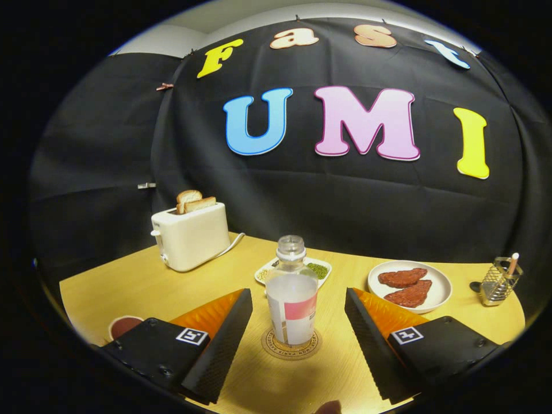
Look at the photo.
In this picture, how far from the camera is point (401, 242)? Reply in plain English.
It's 19.8 inches away.
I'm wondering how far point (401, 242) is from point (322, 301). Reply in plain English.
Approximately 15.3 inches.
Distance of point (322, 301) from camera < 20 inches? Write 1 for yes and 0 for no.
1
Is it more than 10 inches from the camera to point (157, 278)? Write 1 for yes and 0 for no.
1
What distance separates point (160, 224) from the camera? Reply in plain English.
It's about 16.0 inches away.
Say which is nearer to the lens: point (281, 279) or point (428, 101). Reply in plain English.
Pretty sure it's point (281, 279).
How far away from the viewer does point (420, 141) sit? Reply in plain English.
Close to 16.3 inches.
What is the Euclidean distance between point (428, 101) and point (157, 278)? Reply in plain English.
That's roughly 40.0 inches.
